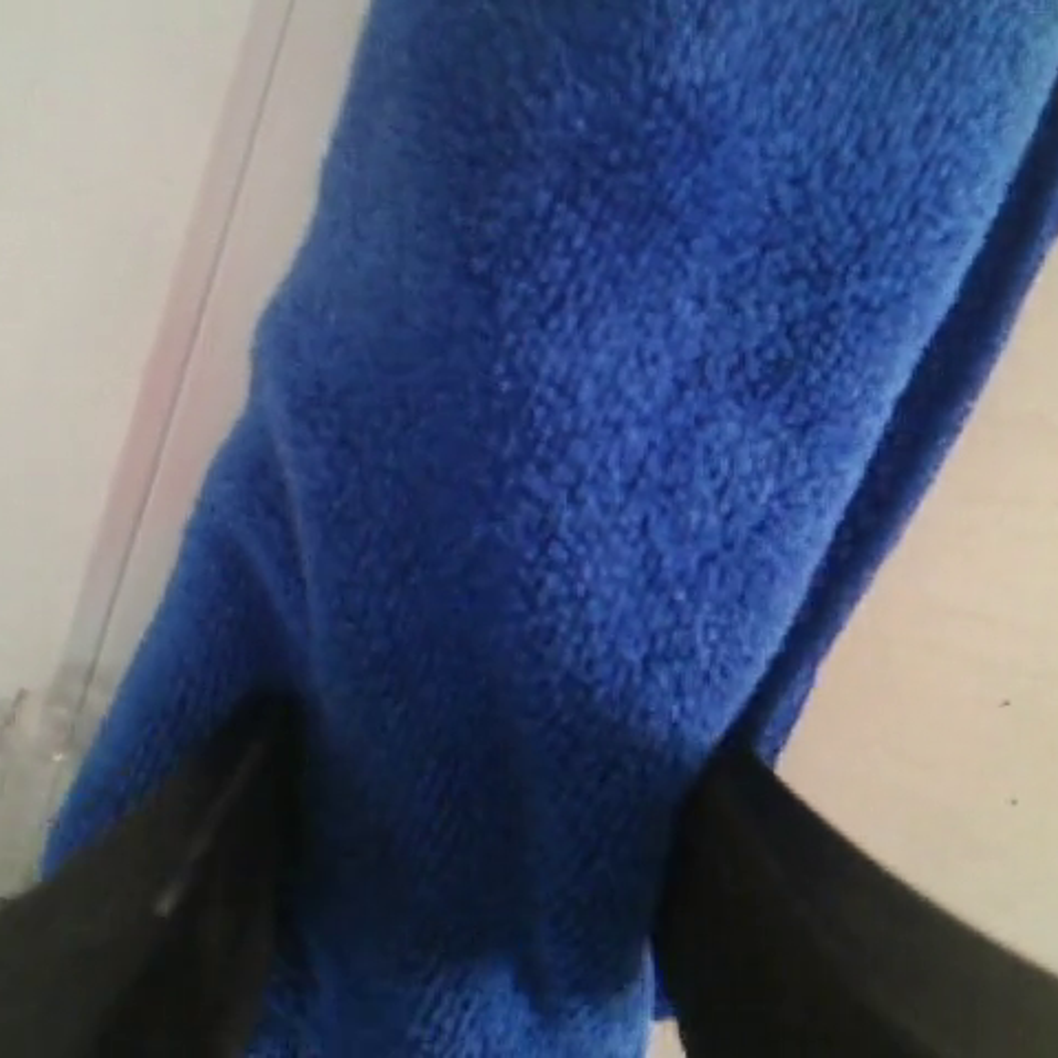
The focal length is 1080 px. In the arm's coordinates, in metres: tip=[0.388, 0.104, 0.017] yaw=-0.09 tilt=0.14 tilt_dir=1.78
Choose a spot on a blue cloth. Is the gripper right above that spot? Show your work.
Blue cloth: at (631, 331)
Spot straight below the gripper: (474, 771)
Error right in the image ~ 0.014 m
Error up in the image ~ 0.049 m
Image right, in the arm's axes = (cos(yaw), sin(yaw)) = (cos(-0.09), sin(-0.09)) = (0.996, -0.090)
Image up, in the arm's axes = (-sin(yaw), cos(yaw)) = (0.090, 0.996)
Move = error right * image right + error up * image up = 0.014 * (0.996, -0.090) + 0.049 * (0.090, 0.996) = (0.018, 0.048) m
Target = tip + move = (0.388, 0.104) + (0.018, 0.048) = (0.406, 0.152) m
Length of the move = sqrt(0.018**2 + 0.048**2) = 0.051 m
Lined up (within 0.02 m)? 0.051 >= 0.02, so no
